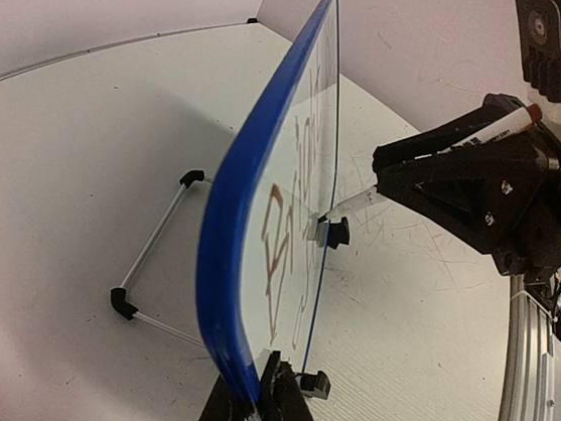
The actual distance between the spot at pixel (503, 99) and the marker at (494, 133) is close to 4.9 cm.
The distance from the camera to the spot at pixel (523, 258) is 14.4 cm.
The photo places the marker at (494, 133) at a depth of 14.0 cm.
The distance separating the spot at pixel (170, 377) and the spot at pixel (431, 50) is roughly 71.0 cm.
Between the spot at pixel (170, 377) and the spot at pixel (313, 358), the more distant from the lens is the spot at pixel (313, 358).
